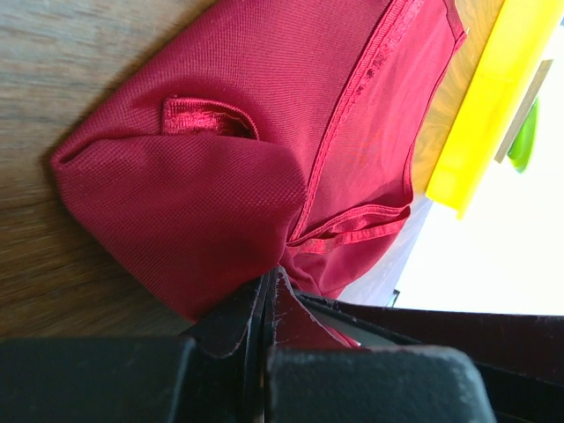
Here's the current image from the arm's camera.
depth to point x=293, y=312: 3.6 in
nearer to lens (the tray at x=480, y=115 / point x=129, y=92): point x=129, y=92
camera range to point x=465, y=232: 27.7 in
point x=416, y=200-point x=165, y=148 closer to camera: point x=165, y=148
